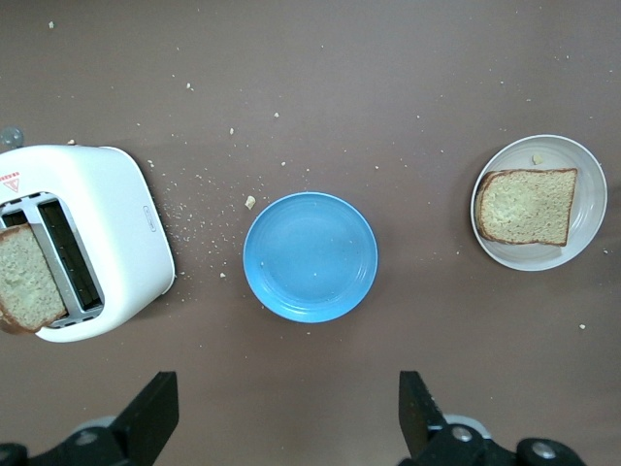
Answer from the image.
What's the distance from my viewpoint to the plate at (x=589, y=175) in inches? Reply in plain English. The camera is 21.1 inches from the plate at (x=589, y=175).
Let me know the depth of the bread at (x=526, y=206). In inches, please. Reply in plain English. Looks like 21.1 inches.
what depth is the spot at (x=177, y=309) at
In inches, please. Reply in plain English. Maybe 23.3 inches.
Say the depth of the spot at (x=224, y=29). In inches, please. Reply in plain English. 20.3 inches or so.
